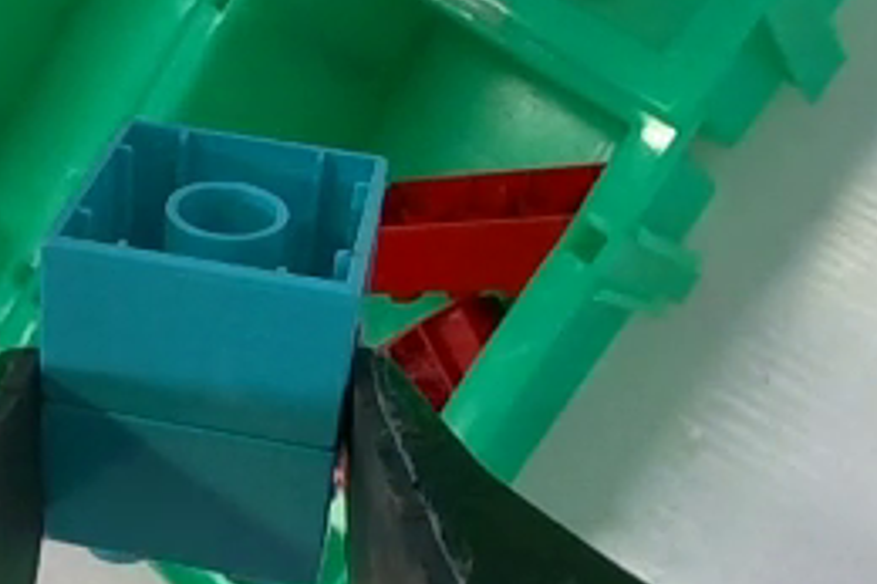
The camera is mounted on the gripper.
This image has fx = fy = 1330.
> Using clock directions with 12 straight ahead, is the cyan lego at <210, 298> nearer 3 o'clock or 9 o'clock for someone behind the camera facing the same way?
9 o'clock
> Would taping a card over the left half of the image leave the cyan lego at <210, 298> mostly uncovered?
no
